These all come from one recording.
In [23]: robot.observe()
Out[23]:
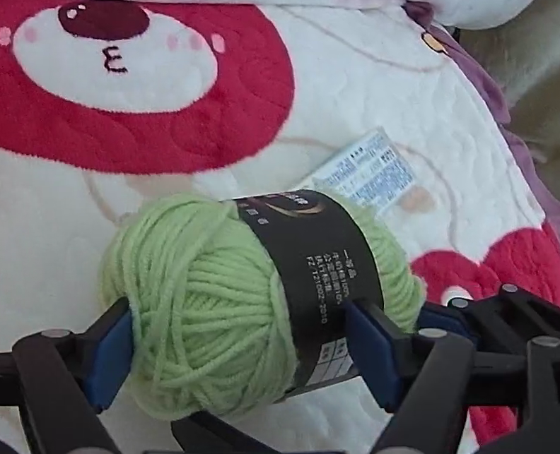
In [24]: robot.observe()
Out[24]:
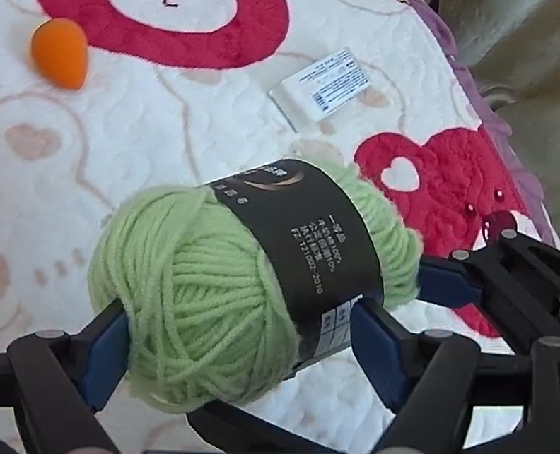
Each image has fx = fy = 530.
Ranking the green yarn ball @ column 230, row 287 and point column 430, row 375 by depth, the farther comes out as the green yarn ball @ column 230, row 287.
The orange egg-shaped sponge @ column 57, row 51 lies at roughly 31 cm from the camera.
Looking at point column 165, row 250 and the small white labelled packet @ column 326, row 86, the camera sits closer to point column 165, row 250.
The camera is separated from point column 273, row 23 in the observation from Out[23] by 33 cm.
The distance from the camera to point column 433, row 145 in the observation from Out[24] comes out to 47 cm.
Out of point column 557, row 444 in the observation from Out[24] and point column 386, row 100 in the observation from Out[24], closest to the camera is point column 557, row 444 in the observation from Out[24].
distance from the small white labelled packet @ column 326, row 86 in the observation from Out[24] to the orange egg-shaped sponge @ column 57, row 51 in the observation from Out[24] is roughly 21 cm
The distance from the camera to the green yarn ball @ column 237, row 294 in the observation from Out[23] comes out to 14 cm.
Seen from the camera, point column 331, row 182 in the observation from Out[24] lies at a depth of 18 cm.
